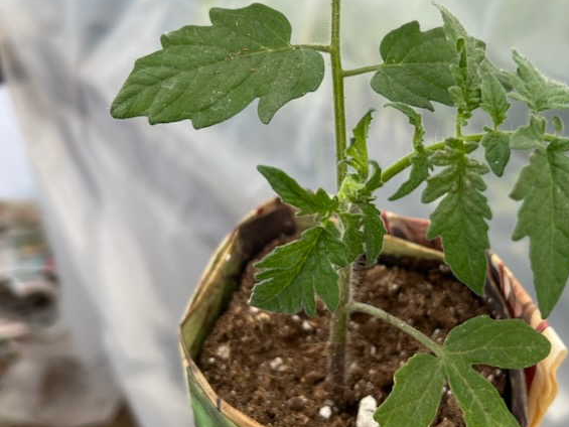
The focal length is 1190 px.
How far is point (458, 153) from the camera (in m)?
0.27
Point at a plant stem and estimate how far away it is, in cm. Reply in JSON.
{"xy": [340, 173], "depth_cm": 30.2}
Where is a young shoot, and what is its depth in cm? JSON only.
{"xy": [406, 88], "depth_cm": 30.3}
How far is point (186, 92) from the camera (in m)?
0.28
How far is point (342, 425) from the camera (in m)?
0.34
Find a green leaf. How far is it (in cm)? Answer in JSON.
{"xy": [220, 72], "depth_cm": 28.6}
